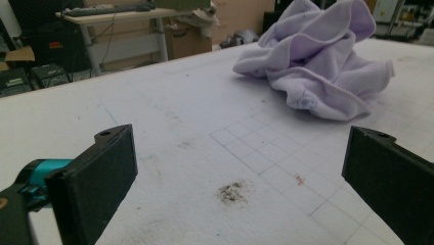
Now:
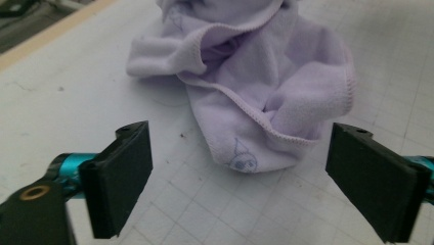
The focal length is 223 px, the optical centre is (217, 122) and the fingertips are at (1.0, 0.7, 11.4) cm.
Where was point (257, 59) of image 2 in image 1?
[324, 64]
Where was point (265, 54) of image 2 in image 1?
[330, 60]
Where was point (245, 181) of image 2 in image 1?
[305, 124]
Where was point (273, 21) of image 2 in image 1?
[338, 44]
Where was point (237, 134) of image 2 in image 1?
[306, 87]
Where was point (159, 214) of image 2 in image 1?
[242, 126]
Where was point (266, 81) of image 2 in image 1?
[328, 75]
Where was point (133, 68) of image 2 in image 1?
[239, 66]
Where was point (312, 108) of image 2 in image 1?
[359, 77]
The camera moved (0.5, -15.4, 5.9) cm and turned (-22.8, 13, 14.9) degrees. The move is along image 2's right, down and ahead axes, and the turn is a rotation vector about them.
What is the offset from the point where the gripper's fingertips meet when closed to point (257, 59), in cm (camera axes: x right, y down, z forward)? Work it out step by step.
Same point in image 1: (324, 64)
Lens distortion: small
Corrected for the turn = (324, 64) rotated by (22.8, -13, -14.9) degrees = (251, -63)
Disparity in y = -63 − 59 = -122 px
Pixels from centre = -63 − 122 = -185 px
Depth = (focal length × move down − pixels from centre × move ahead) ÷ disparity = (223 × (-15.4) − (-185) × 5.9) ÷ (-122) = (-3434.2 − (-1091.5)) ÷ (-122) = -2342.7 ÷ (-122) = 19.2 cm
Right of the camera = (x − centre x) × depth ÷ focal length = (257 − 217) × 19.2 ÷ 223 = 3.4 cm
Down from the camera = (y − centre y) × depth ÷ focal length = (59 − 122) × 19.2 ÷ 223 = -5.4 cm
From the fingertips = (right, down, depth) − fingertips = (3.4, -5.4, 19.2) − (1.0, 0.7, 11.4) = (2.4, -6.1, 7.8) cm
Between the fingers? no
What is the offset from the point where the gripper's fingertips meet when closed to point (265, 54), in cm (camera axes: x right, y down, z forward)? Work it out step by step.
Same point in image 1: (330, 60)
Lens distortion: small
Corrected for the turn = (330, 60) rotated by (22.8, -13, -14.9) degrees = (256, -70)
Disparity in y = -70 − 54 = -124 px
Pixels from centre = -70 − 122 = -192 px
Depth = (focal length × move down − pixels from centre × move ahead) ÷ disparity = (223 × (-15.4) − (-192) × 5.9) ÷ (-124) = (-3434.2 − (-1132.8)) ÷ (-124) = -2301.4 ÷ (-124) = 18.6 cm
Right of the camera = (x − centre x) × depth ÷ focal length = (265 − 217) × 18.6 ÷ 223 = 4.0 cm
Down from the camera = (y − centre y) × depth ÷ focal length = (54 − 122) × 18.6 ÷ 223 = -5.7 cm
From the fingertips = (right, down, depth) − fingertips = (4.0, -5.7, 18.6) − (1.0, 0.7, 11.4) = (3.0, -6.4, 7.2) cm
Between the fingers? no
